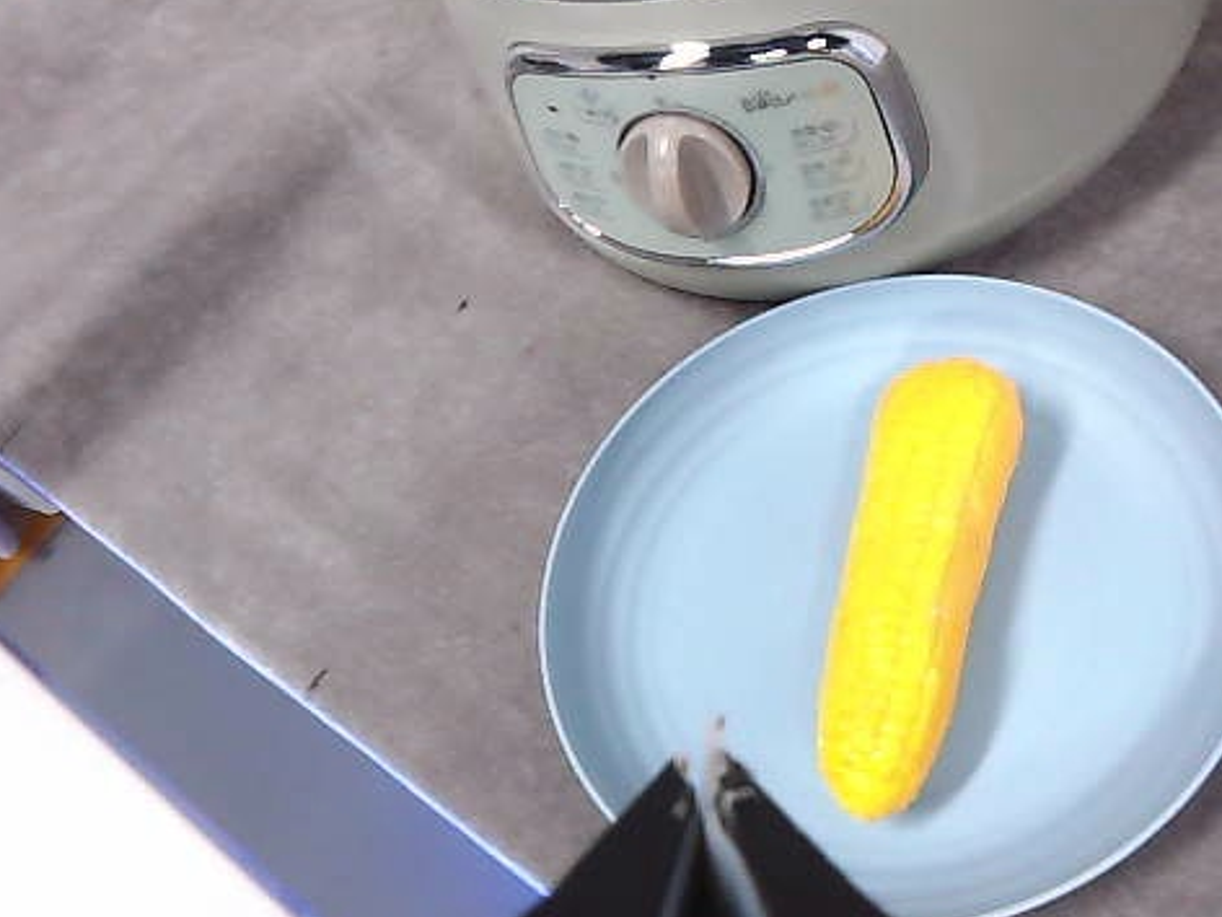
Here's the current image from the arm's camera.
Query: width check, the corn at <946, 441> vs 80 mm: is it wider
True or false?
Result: False
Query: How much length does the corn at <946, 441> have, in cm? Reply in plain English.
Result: The length of the corn at <946, 441> is about 12.9 cm.
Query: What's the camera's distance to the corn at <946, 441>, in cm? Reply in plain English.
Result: The corn at <946, 441> appears at a camera distance of 31.4 cm.
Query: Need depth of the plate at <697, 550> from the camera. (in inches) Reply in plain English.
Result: The range from the camera to the plate at <697, 550> is 14.3 in.
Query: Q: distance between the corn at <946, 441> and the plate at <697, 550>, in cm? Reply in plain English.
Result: A straight line from the corn at <946, 441> to the plate at <697, 550> would be 8.8 cm long.
